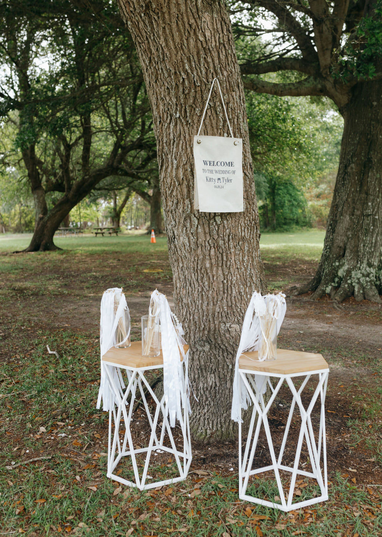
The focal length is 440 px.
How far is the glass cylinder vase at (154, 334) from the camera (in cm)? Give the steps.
Edge pixels: (149, 315), (149, 356)
Actual size ≈ 26.4 cm
Apparent size = 356 - 315 = 41 px
Distance = focal length · actual size / apparent size = 440 · 26.4 / 41 = 283.3 cm
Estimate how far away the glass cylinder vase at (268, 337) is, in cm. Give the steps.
Edge pixels: (268, 314), (267, 359)
Actual size ≈ 28.0 cm
Apparent size = √((268 - 267)² + (359 - 314)²) = 45 px
Distance = focal length · actual size / apparent size = 440 · 28.0 / 45 = 273.8 cm
